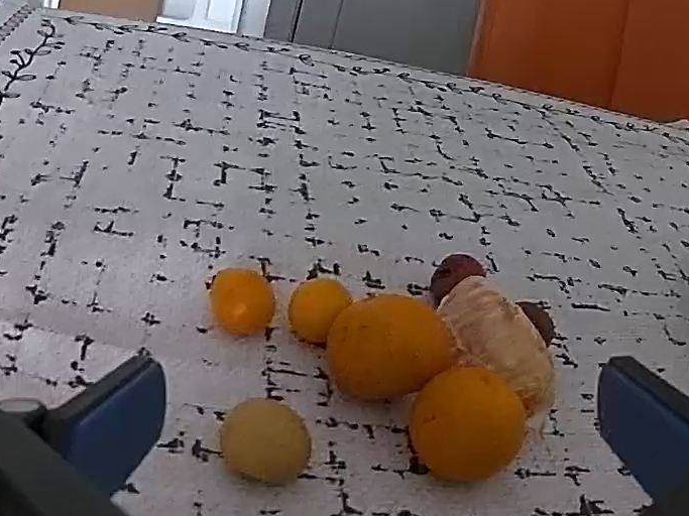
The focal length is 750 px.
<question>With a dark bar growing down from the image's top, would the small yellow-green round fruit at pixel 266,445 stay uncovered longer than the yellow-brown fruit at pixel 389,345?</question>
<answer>yes</answer>
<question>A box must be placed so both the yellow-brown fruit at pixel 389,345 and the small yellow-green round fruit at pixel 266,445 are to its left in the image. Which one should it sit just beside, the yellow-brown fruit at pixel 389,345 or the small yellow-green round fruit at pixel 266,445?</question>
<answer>the yellow-brown fruit</answer>
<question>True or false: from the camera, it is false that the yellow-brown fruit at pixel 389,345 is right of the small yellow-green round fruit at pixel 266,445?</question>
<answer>false</answer>
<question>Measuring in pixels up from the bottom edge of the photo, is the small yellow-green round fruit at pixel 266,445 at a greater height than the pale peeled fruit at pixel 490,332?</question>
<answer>no</answer>
